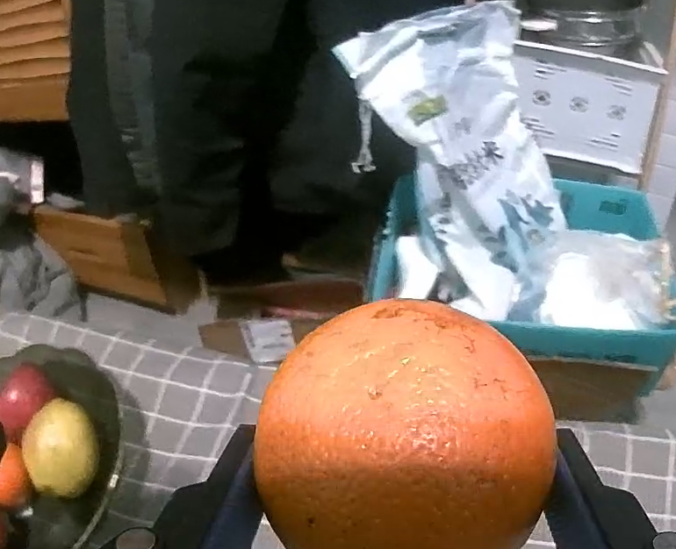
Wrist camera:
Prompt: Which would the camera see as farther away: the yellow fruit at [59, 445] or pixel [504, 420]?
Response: the yellow fruit at [59, 445]

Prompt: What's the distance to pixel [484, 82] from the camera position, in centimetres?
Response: approximately 58.9 cm

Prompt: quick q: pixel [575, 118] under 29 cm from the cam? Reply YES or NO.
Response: NO

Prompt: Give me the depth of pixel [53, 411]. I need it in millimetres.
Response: approximately 392 mm

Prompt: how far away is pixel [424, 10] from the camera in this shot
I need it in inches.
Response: approximately 24.5 in

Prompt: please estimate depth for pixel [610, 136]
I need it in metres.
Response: approximately 0.678 m

